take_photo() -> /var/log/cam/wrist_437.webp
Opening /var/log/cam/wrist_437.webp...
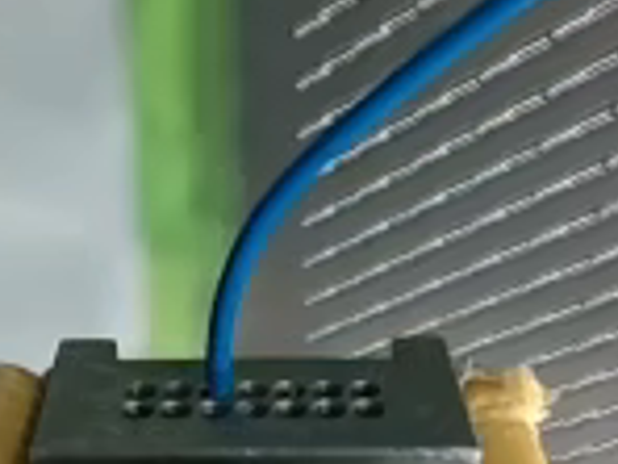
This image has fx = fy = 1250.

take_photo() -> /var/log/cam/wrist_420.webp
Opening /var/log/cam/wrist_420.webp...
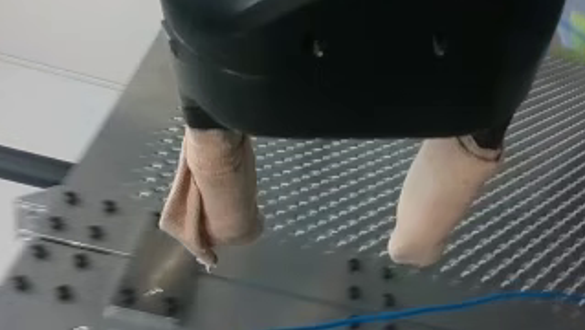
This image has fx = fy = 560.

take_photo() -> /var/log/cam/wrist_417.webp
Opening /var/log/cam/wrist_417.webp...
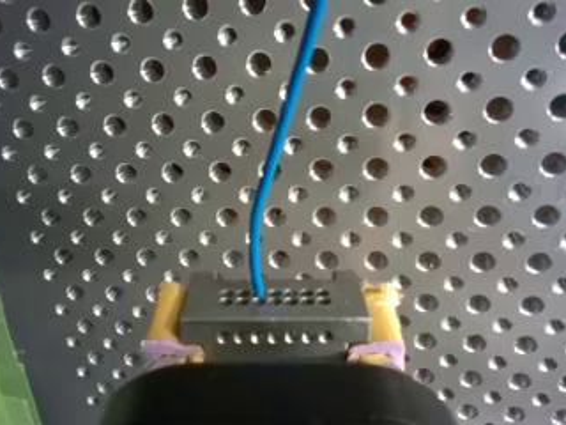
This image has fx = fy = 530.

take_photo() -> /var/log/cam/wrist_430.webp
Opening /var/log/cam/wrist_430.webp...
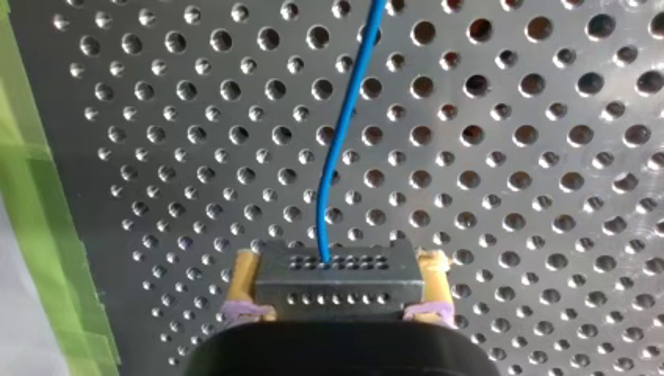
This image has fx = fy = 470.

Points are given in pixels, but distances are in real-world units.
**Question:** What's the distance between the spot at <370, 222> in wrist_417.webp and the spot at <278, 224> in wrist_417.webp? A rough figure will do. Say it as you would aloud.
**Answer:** Thirty-seven millimetres

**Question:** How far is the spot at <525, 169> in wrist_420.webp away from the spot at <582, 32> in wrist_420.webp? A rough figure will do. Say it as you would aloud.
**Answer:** Five hundred seventy millimetres

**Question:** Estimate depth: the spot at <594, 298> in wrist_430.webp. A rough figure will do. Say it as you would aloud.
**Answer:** Two hundred nineteen millimetres

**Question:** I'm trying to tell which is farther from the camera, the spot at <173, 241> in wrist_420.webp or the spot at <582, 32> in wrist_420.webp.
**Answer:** The spot at <582, 32> in wrist_420.webp

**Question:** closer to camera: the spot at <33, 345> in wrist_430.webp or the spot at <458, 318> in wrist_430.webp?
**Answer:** The spot at <458, 318> in wrist_430.webp

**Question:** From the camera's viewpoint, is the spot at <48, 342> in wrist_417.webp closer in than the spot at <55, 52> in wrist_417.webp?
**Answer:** No

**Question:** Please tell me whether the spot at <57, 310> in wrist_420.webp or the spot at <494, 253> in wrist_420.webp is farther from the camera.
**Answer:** The spot at <494, 253> in wrist_420.webp

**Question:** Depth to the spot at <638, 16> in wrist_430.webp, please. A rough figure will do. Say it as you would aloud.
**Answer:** One hundred fifty-eight millimetres

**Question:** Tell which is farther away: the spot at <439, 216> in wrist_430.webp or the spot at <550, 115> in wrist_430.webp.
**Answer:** The spot at <439, 216> in wrist_430.webp

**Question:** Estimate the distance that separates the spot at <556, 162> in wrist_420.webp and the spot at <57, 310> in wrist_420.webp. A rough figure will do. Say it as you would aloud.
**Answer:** Six hundred eighteen millimetres

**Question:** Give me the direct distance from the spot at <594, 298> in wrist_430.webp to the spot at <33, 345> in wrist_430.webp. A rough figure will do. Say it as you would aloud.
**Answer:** Three hundred thirty millimetres

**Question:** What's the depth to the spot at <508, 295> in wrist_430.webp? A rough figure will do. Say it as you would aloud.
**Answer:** Two hundred twenty-seven millimetres

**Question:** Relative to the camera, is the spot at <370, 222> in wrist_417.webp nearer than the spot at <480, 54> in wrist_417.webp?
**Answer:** No

